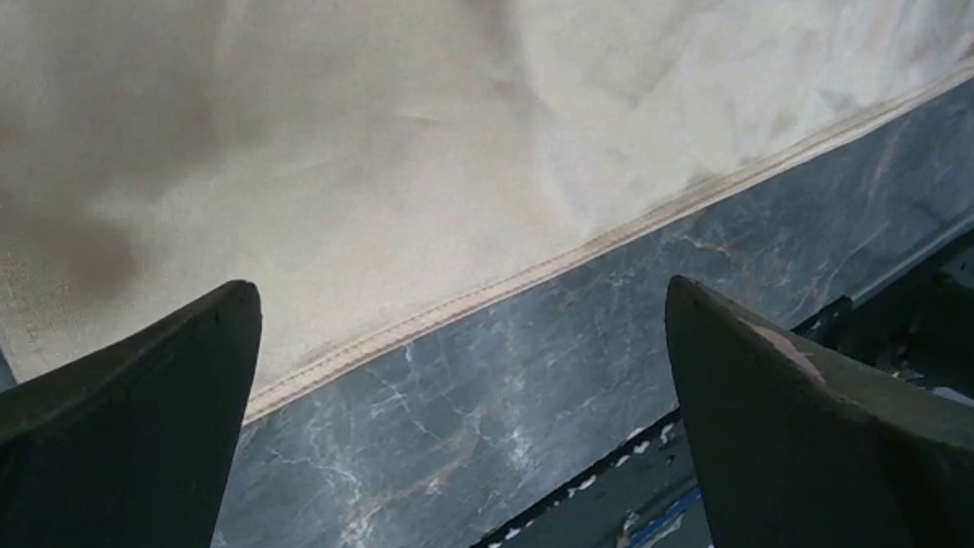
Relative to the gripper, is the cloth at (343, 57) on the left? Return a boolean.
true

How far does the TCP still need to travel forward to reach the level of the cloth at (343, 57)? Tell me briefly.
Approx. 5.9 centimetres.

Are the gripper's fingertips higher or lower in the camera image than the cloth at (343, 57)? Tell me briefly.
The gripper's fingertips are lower in the camera image.

